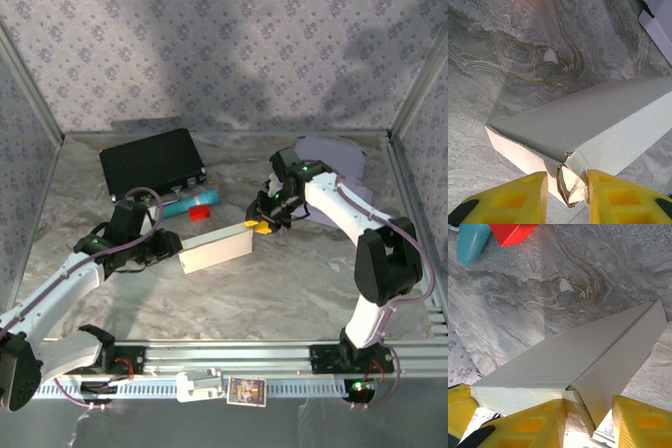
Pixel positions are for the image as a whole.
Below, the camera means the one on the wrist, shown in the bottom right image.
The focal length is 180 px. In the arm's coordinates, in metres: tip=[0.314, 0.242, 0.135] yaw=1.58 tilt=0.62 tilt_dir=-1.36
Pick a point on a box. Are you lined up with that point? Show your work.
Box: pixel (572, 359)
Spot straight below the gripper: (591, 403)
Error right in the image ≈ -0.028 m
Error up in the image ≈ 0.003 m
Image right, in the arm's axes = (cos(yaw), sin(yaw)) = (cos(1.58), sin(1.58)) = (-0.009, 1.000)
Image up, in the arm's axes = (-sin(yaw), cos(yaw)) = (-1.000, -0.009)
Move = error right · image right + error up · image up = -0.028 · (-0.009, 1.000) + 0.003 · (-1.000, -0.009) = (-0.003, -0.028) m
Target = tip + move = (0.314, 0.242) + (-0.003, -0.028) = (0.311, 0.214) m
Distance to move = √((-0.003)² + (-0.028)²) = 0.028 m
Lined up (within 0.02 m)? 0.028 ≥ 0.02, so no
